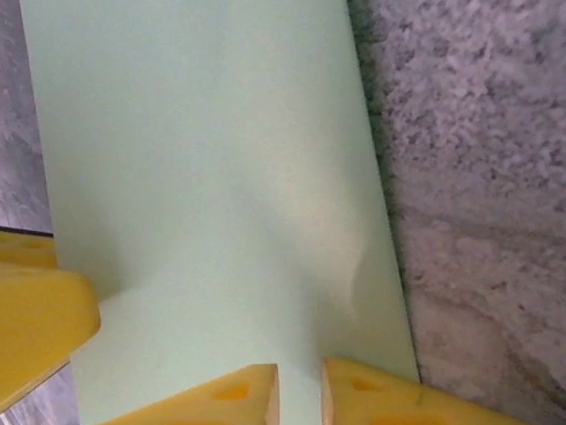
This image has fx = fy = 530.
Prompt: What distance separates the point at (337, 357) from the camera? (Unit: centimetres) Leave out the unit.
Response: 8.9

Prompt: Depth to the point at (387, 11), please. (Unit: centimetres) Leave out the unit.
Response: 6.3

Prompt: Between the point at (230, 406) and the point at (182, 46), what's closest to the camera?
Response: point at (230, 406)

